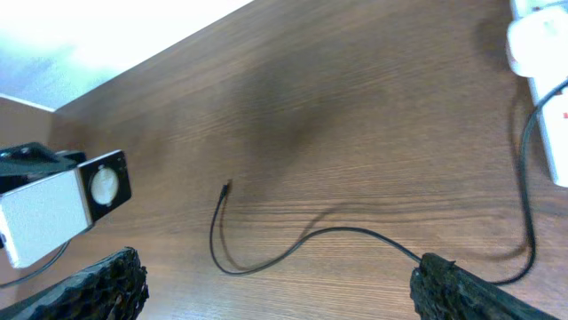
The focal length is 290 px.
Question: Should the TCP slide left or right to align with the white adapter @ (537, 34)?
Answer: right

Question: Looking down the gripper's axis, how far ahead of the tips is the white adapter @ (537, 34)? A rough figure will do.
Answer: approx. 20 cm

